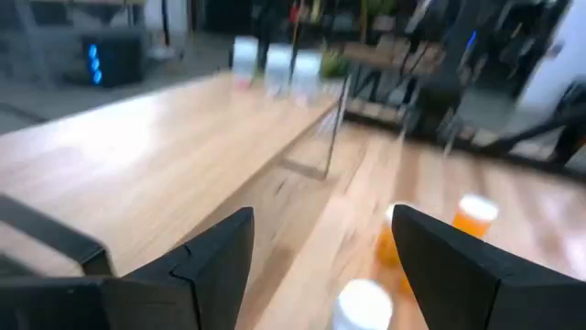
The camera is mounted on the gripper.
> Which is farther out, the surface at [172, 63] or the surface at [29, 37]?
The surface at [172, 63]
> Which is farther out, the surface at [55, 73] or the surface at [394, 43]?
The surface at [55, 73]
> Which is farther out, the surface at [27, 46] or the surface at [54, 214]?
The surface at [27, 46]
> The surface at [99, 196] is how far from the camera?
19 centimeters
> How much is the distance from the surface at [29, 37] to the surface at [54, 214]?
342 centimeters
> Distance, the surface at [55, 73] to the surface at [27, 46]?
27 centimeters
